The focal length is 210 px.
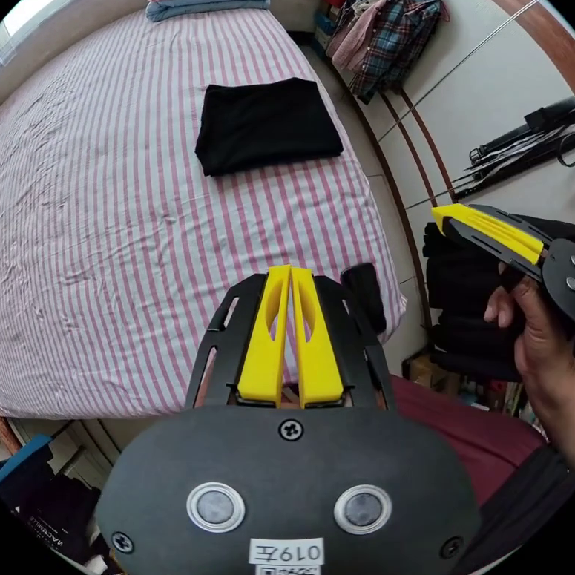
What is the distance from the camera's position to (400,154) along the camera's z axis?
95.1 cm

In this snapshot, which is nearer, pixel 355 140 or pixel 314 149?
pixel 314 149

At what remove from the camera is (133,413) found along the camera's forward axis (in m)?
0.429

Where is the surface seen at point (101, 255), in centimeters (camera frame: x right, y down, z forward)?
(-48.3, -7.0, 40.7)

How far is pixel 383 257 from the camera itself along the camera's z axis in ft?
1.727

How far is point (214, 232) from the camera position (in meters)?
0.448

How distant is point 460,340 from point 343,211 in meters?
0.858

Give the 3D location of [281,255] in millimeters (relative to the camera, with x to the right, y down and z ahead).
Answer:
(-14, -72, 471)

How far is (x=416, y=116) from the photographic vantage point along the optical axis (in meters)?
0.711

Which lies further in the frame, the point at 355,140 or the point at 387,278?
the point at 355,140

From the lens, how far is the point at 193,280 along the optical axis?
449mm

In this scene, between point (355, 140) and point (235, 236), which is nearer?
point (235, 236)

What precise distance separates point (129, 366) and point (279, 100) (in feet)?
2.602

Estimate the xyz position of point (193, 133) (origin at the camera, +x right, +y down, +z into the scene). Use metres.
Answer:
(-0.253, -0.402, 0.426)

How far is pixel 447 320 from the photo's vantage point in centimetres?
85.3

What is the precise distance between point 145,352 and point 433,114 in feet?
4.713

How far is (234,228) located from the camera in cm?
45.3

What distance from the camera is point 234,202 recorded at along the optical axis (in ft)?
1.477

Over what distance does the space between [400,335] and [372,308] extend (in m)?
0.941
